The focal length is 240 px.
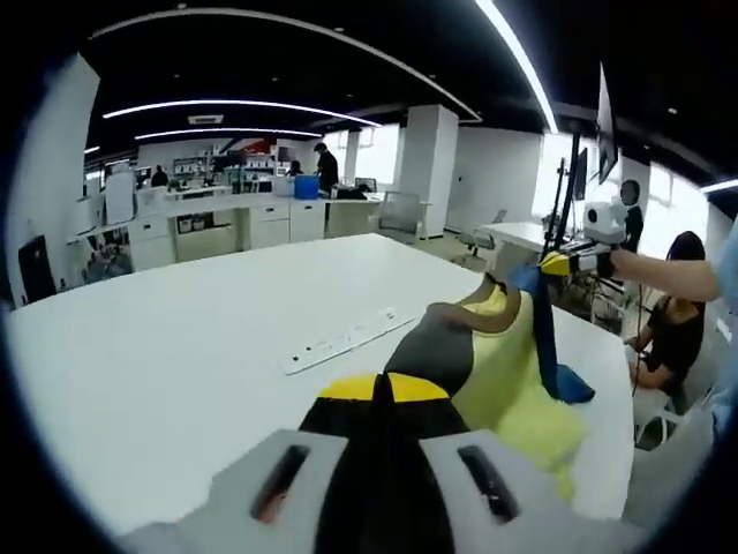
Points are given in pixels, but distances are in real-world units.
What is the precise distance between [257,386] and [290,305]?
0.24 metres

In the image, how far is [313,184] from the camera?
2351 mm

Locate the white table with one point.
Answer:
(173, 346)

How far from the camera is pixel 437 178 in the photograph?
412.3 centimetres

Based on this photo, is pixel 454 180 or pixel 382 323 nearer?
pixel 382 323

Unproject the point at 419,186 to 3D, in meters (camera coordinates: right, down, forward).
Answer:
(0.702, -1.550, 4.226)

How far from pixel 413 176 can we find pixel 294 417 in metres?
4.52

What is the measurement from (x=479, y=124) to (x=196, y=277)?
558.7 centimetres

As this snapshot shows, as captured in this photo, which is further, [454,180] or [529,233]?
[454,180]

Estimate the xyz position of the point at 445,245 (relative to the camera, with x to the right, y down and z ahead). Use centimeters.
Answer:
(114.7, -45.9, 418.3)

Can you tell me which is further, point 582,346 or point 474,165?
point 474,165

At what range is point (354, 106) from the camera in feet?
14.59

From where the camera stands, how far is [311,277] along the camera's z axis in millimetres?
655

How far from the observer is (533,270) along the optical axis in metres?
0.30

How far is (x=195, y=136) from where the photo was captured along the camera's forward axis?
421.3cm

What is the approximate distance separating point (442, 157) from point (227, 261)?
4261 millimetres

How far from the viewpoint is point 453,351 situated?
0.14 metres

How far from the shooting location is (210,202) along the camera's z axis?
6.312ft
